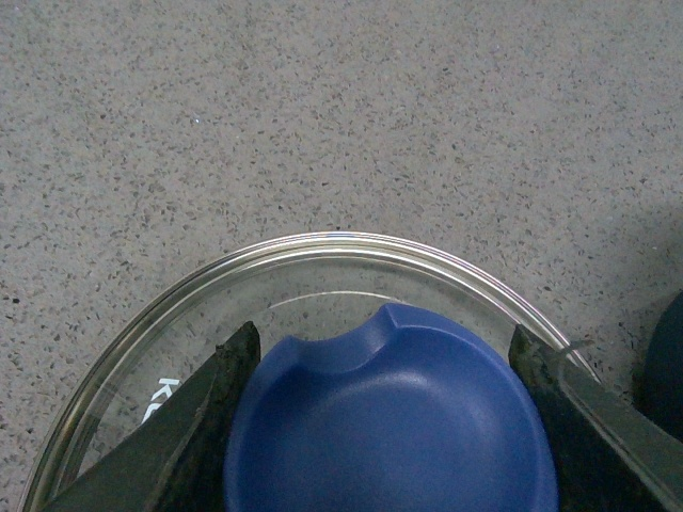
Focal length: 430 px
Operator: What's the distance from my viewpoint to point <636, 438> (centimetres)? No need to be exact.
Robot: 6 cm
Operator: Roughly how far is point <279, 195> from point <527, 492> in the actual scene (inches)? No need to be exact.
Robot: 6 in
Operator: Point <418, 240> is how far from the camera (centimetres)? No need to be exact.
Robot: 18 cm
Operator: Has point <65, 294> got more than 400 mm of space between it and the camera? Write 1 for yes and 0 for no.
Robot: 0
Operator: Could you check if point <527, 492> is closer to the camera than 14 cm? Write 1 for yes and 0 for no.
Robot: 1
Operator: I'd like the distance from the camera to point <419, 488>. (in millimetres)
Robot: 80 mm
